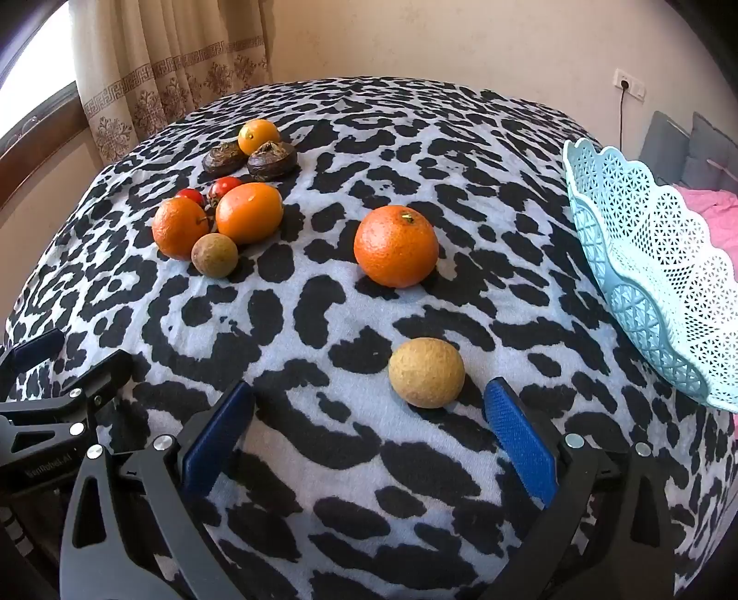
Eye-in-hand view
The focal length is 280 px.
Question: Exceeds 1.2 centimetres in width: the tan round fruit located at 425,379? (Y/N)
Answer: Y

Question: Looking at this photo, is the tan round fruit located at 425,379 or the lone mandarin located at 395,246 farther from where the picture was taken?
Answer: The lone mandarin

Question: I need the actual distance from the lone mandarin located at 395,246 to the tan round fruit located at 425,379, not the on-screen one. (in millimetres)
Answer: ~56 millimetres

